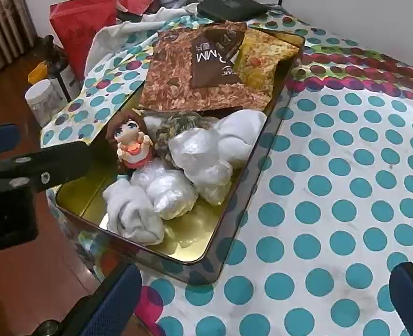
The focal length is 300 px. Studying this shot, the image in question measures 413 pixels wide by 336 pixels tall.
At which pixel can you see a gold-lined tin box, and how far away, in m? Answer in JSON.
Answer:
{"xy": [190, 237], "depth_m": 0.263}

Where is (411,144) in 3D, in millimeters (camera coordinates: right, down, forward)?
(245, -31, 293)

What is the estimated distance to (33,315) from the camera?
91.8 cm

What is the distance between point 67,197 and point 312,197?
0.779ft

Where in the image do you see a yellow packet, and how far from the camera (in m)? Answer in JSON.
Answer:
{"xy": [266, 59], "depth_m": 0.351}

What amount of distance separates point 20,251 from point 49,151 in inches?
51.16

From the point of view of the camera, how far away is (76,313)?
7.6 cm

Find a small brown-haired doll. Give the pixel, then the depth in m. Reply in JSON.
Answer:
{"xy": [129, 141], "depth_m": 0.281}

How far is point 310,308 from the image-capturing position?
20.7cm

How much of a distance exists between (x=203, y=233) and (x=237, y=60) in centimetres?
21.3

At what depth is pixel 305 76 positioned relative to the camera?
0.395 meters

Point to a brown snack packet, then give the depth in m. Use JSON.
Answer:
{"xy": [195, 74], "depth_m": 0.303}

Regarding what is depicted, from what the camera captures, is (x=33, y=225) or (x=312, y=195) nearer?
(x=33, y=225)

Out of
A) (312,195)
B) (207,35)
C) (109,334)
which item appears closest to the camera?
(109,334)

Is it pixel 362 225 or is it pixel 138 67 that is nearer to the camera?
pixel 362 225

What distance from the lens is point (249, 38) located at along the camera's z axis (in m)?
0.374

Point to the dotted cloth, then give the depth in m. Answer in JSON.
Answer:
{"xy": [362, 214], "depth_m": 0.251}

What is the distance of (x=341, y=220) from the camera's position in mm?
251

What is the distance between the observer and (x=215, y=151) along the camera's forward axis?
237 mm

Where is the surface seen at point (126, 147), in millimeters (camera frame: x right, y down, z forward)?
(-77, -20, 276)

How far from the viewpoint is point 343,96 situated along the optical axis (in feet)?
1.178

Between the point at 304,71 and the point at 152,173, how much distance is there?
27.3cm
